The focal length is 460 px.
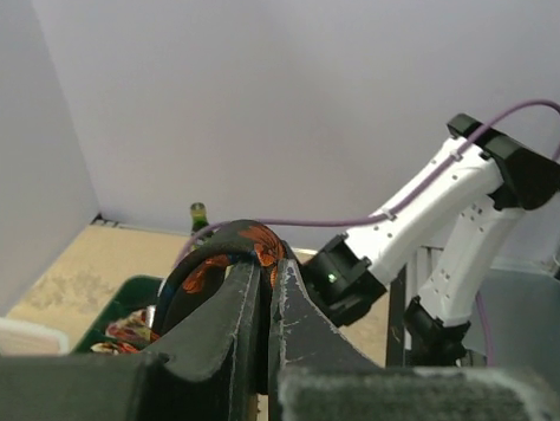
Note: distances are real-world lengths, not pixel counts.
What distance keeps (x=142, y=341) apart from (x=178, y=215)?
1.337ft

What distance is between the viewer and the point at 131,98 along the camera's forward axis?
93.6 cm

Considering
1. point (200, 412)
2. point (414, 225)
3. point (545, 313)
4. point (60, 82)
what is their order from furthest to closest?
point (60, 82), point (545, 313), point (414, 225), point (200, 412)

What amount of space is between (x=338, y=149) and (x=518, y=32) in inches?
14.22

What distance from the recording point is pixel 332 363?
1.31 inches

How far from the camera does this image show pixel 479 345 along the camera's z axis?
30.82 inches

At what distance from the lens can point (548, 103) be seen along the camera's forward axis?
651 millimetres

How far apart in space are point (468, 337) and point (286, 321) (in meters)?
0.80

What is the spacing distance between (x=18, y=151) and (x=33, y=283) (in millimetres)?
270

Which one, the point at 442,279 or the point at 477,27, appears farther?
the point at 477,27

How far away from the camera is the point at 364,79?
30.82 inches

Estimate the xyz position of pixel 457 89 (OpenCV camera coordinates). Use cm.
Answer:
(29.8, -20.3, 75.0)

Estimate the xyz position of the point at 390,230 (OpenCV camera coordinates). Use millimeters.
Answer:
(120, 21, 498)

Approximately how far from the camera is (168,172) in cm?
102.7

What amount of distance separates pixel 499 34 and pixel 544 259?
1.561 ft

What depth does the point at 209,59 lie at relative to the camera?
837 millimetres

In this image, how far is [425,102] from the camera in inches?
30.69

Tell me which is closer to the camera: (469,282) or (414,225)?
(414,225)

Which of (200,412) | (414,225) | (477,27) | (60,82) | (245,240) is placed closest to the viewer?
(200,412)

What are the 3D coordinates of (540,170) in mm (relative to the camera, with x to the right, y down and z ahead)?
(287, -43, 493)

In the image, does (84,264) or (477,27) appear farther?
(84,264)

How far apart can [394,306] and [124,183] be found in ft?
2.16

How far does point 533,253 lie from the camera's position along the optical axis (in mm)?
915
